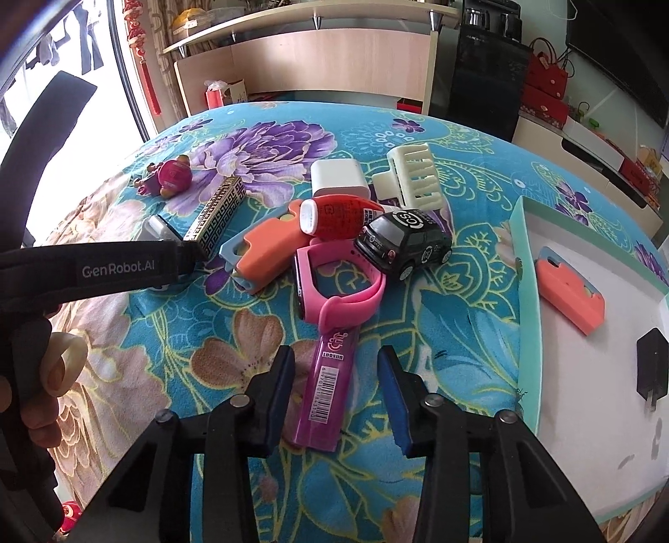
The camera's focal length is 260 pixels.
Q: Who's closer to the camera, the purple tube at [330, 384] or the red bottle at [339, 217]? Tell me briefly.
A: Closer: the purple tube
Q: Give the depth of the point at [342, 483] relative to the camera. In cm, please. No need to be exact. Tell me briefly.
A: Approximately 9 centimetres.
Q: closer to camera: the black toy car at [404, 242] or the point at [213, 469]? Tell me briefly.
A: Closer: the point at [213, 469]
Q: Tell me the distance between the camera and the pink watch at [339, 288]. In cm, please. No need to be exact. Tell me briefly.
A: I'd estimate 15 centimetres.
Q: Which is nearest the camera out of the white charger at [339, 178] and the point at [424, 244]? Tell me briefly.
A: The point at [424, 244], I think.
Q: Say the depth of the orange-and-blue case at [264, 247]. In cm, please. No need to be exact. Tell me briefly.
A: Roughly 14 centimetres.
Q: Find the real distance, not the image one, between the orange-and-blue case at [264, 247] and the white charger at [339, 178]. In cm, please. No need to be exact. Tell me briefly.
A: My estimate is 8 centimetres.
